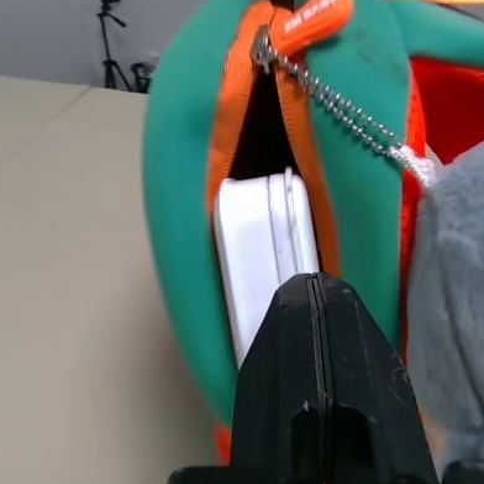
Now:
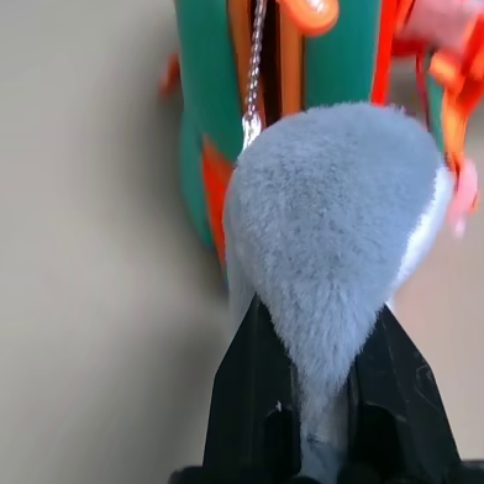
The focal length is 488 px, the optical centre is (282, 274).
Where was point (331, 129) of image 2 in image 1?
moved
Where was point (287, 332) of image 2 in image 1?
moved
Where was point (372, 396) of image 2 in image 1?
on the gripper
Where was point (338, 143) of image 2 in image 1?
moved
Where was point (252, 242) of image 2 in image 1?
moved
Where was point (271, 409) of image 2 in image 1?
on the gripper
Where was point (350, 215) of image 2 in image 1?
moved
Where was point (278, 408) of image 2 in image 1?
on the gripper
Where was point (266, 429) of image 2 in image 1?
on the gripper
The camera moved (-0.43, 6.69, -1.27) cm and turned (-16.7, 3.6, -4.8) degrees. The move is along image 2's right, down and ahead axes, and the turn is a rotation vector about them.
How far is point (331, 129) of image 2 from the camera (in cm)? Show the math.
In image 1: it moved, so can't triangulate
Depth ≈ 11.5 cm
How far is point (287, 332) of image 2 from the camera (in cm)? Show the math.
In image 1: it moved, so can't triangulate
Depth ≈ 10.0 cm
